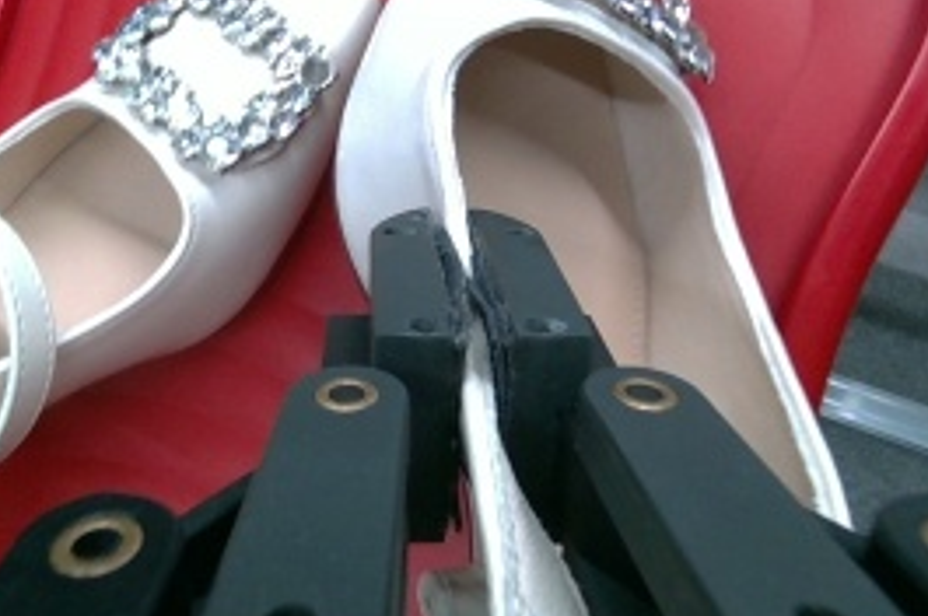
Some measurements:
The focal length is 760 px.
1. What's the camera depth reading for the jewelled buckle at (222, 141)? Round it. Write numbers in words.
Seven inches.
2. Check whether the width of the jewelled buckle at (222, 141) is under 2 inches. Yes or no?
Yes.
